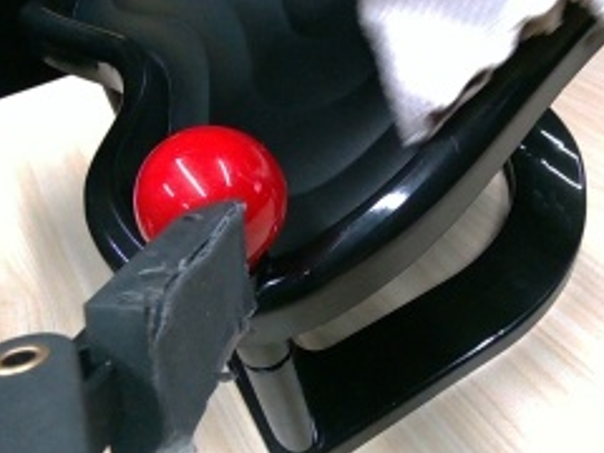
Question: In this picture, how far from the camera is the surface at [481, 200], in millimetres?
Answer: about 296 millimetres

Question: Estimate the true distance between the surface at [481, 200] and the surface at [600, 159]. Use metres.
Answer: about 0.083 metres

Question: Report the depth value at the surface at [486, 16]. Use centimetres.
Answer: about 13.0 centimetres

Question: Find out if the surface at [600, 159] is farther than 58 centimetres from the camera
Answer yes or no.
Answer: no

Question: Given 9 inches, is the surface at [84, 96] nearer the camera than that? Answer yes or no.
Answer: no

